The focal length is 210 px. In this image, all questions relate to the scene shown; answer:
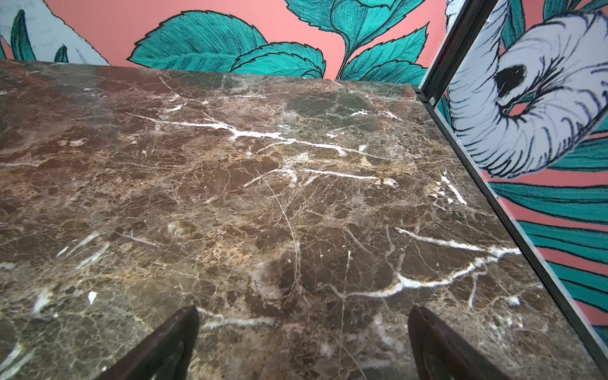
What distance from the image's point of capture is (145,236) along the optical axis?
0.587ft

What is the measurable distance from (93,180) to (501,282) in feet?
1.254

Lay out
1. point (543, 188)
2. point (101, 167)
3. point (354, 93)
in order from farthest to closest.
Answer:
1. point (354, 93)
2. point (543, 188)
3. point (101, 167)

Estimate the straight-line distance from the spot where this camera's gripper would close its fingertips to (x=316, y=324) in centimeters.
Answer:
6.6

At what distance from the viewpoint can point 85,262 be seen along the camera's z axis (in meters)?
0.163

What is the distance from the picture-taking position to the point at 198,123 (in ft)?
0.884

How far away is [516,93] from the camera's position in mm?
280

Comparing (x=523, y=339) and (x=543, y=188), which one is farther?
(x=543, y=188)

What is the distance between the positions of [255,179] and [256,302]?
4.41 inches

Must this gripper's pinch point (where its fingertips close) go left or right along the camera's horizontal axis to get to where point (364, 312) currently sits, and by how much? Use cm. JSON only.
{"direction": "right", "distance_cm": 4.6}

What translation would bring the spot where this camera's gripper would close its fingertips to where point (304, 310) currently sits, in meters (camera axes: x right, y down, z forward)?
(0.002, 0.028, 0.061)

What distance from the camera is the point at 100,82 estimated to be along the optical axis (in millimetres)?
303

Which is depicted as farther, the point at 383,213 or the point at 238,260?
the point at 383,213

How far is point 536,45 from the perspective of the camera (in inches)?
10.21

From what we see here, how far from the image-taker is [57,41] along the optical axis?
330mm

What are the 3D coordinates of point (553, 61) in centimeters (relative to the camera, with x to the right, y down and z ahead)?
(28.9, -14.3, 24.4)

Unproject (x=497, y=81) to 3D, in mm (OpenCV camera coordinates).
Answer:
(283, -153, 306)

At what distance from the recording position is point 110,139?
240mm

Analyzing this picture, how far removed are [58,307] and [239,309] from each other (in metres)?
0.122

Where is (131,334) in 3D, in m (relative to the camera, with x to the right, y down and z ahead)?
(-0.111, 0.085, 0.139)

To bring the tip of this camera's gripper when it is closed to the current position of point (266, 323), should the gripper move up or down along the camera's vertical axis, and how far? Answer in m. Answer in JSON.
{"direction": "down", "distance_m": 0.033}

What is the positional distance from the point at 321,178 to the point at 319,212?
0.043 m

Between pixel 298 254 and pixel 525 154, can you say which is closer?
pixel 298 254

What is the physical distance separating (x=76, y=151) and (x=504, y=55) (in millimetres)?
546

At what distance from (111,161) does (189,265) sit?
149 millimetres

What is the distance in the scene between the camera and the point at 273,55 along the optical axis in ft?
1.180

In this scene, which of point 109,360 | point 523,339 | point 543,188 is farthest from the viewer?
point 543,188
